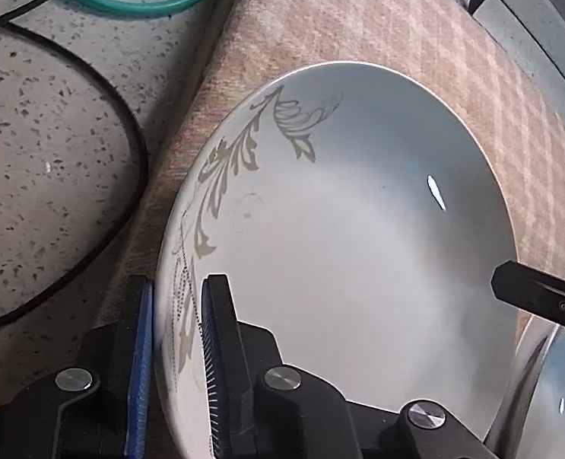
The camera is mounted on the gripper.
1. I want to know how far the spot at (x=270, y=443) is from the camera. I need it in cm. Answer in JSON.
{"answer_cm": 7.5}
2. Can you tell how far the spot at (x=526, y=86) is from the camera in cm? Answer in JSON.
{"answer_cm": 37.2}
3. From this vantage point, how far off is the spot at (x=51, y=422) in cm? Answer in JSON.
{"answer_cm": 6.5}
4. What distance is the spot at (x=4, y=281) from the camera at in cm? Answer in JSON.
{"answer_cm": 14.9}
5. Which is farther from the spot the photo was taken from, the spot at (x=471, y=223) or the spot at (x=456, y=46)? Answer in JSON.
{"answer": "spot at (x=456, y=46)"}
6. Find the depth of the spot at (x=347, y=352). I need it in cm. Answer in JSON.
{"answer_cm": 18.1}
